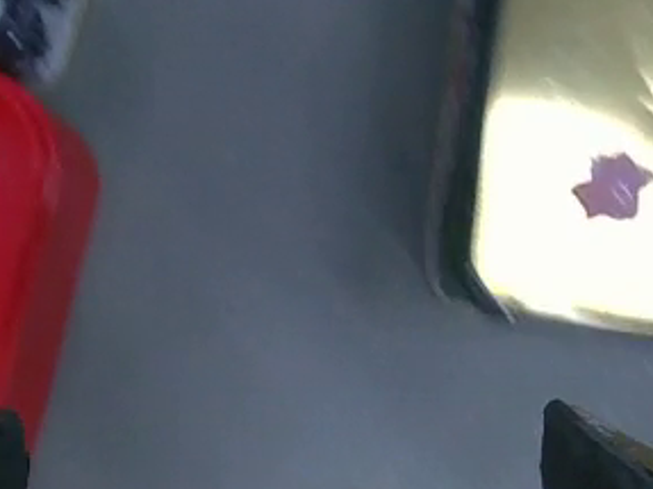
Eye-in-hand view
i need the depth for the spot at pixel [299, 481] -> 249 millimetres
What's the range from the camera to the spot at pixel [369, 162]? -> 253 millimetres
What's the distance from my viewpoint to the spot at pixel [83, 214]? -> 230 millimetres
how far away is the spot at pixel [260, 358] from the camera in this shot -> 249 millimetres
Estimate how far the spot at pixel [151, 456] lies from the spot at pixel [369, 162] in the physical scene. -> 103 millimetres
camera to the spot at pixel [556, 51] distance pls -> 253 millimetres
